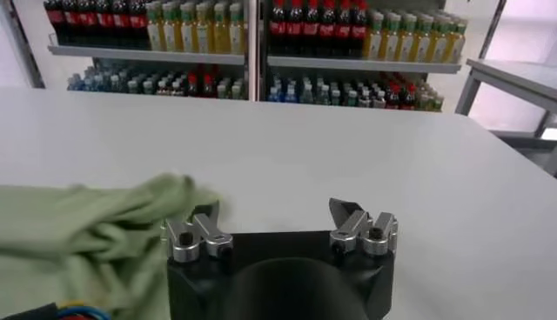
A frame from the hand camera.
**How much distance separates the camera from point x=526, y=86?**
It's roughly 86.9 cm from the lens.

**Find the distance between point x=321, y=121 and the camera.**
Close to 51.0 cm.

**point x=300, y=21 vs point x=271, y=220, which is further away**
I think point x=300, y=21.

